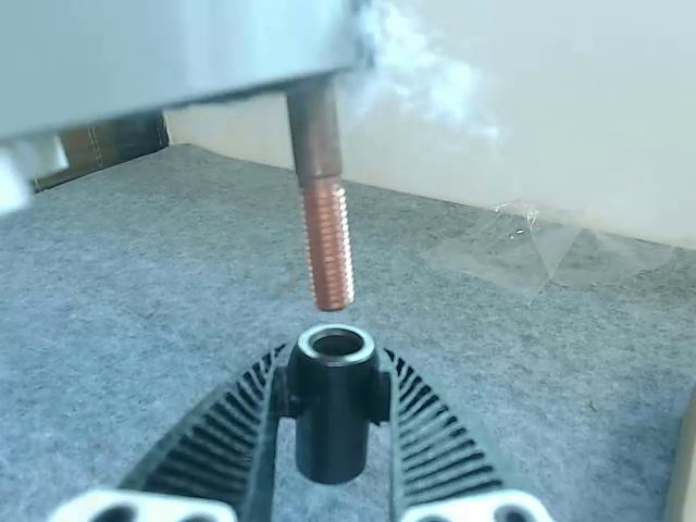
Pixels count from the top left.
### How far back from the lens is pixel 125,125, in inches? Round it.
28 in

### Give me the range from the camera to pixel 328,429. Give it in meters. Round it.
0.12 m

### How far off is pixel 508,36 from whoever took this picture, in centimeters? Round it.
42 cm

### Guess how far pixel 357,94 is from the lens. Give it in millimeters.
537 mm

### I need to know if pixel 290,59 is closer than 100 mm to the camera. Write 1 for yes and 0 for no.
1

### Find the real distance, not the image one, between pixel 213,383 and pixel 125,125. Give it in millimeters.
560 mm

